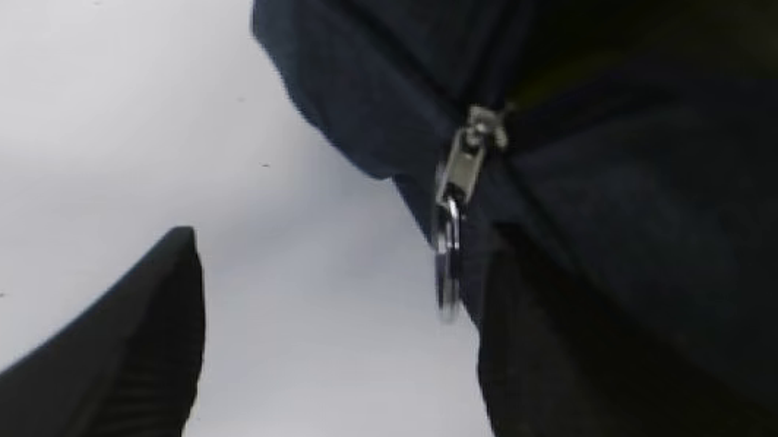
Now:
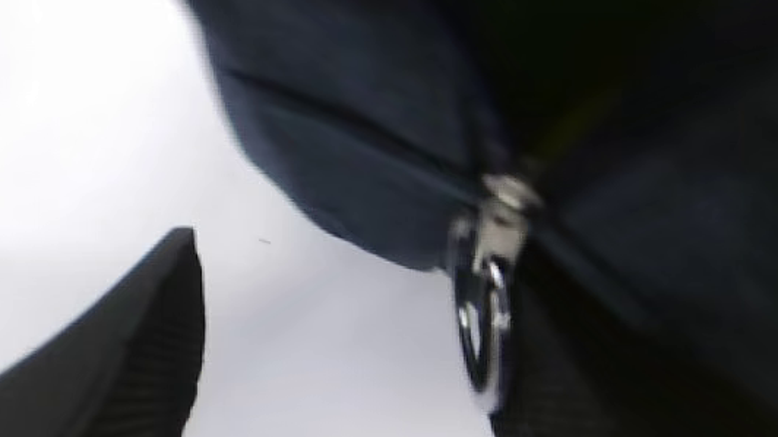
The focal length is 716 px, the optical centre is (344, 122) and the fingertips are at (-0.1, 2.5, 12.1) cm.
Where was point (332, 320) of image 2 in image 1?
[324, 246]
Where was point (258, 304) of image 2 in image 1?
[252, 225]
